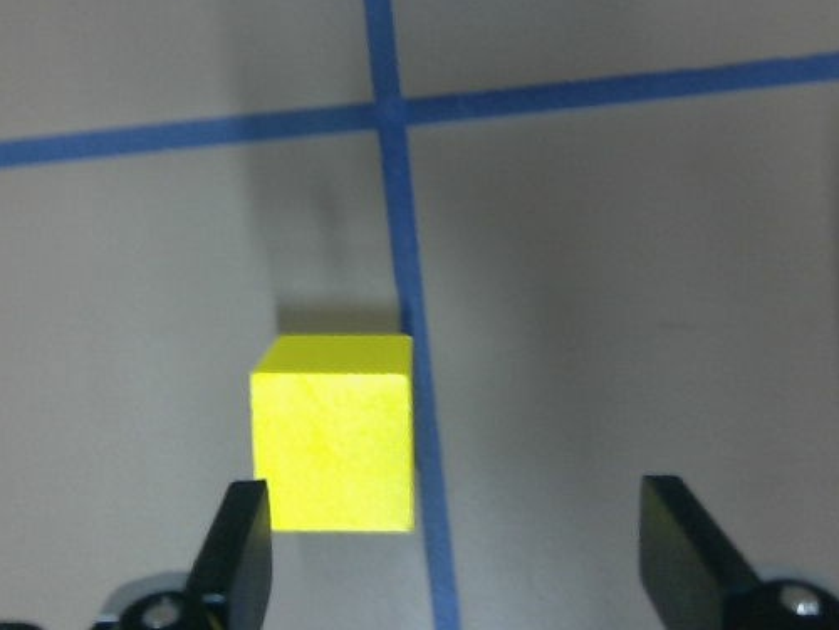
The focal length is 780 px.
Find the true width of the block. about 4.8 cm
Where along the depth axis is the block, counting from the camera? about 23.8 cm
